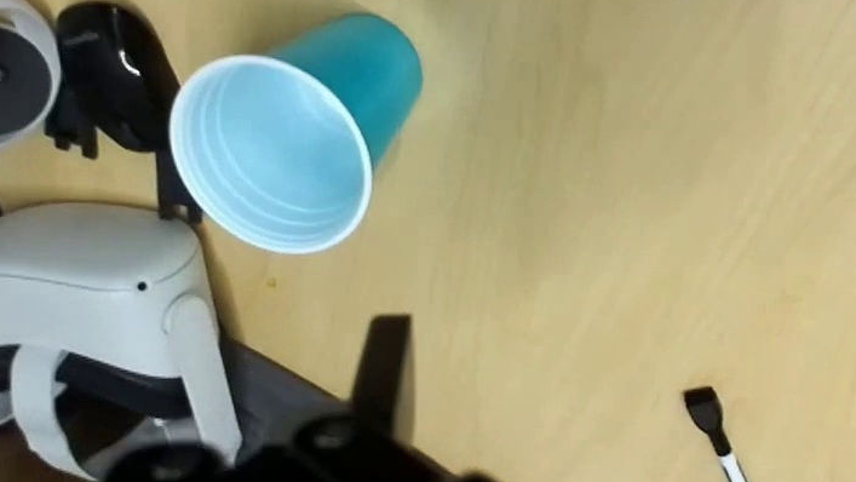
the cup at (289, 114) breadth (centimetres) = 11
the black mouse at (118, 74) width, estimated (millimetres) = 63
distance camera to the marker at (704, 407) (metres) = 0.53
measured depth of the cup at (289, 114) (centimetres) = 47
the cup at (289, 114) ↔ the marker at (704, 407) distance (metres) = 0.29
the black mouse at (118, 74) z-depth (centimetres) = 50
